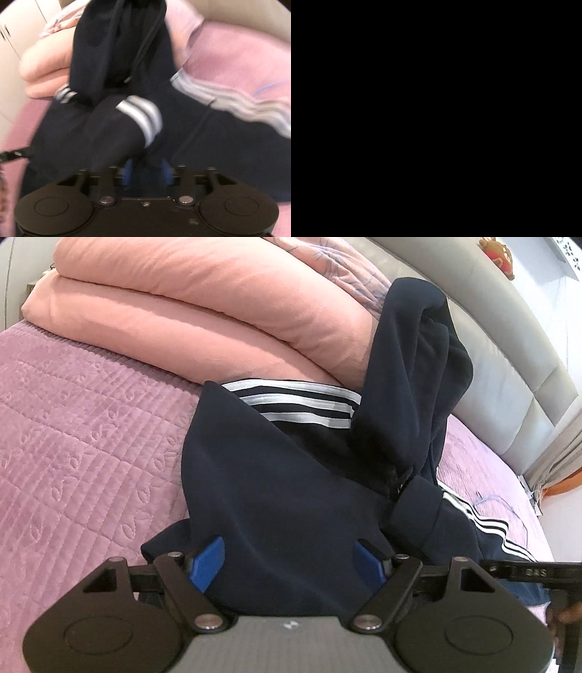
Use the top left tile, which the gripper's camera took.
The surface at (37, 119) or the surface at (83, 62): which one is farther away from the camera?
Options: the surface at (83, 62) | the surface at (37, 119)
the surface at (37, 119)
Between the surface at (248, 163) and the surface at (163, 121), which is further from where the shot was taken?
Options: the surface at (163, 121) | the surface at (248, 163)
the surface at (163, 121)
How far away from the viewer does the surface at (122, 37) sit?
Options: 374 millimetres | 223 millimetres | 133 millimetres | 629 millimetres
223 millimetres
How much distance lies between the surface at (83, 62) and the surface at (122, 37), point to point?
Options: 31 millimetres | 92 millimetres | 53 millimetres
92 millimetres
